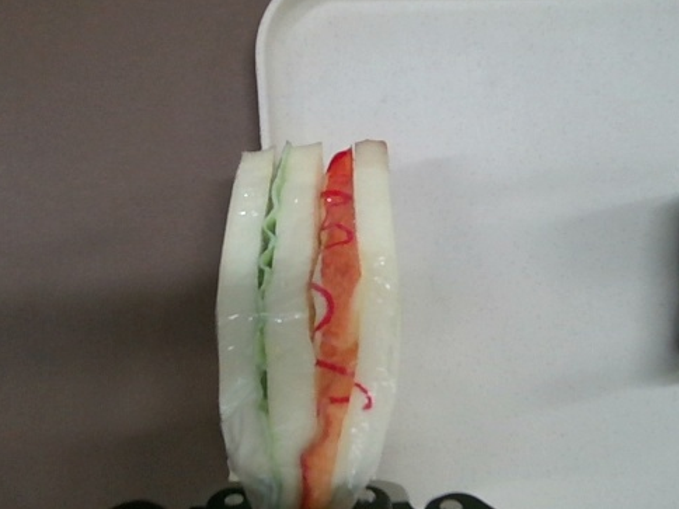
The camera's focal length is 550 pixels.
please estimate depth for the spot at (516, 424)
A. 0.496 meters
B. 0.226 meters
B
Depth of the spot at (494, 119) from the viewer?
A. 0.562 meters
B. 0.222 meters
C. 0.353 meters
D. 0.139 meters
B
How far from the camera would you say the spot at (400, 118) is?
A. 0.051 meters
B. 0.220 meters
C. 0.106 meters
B
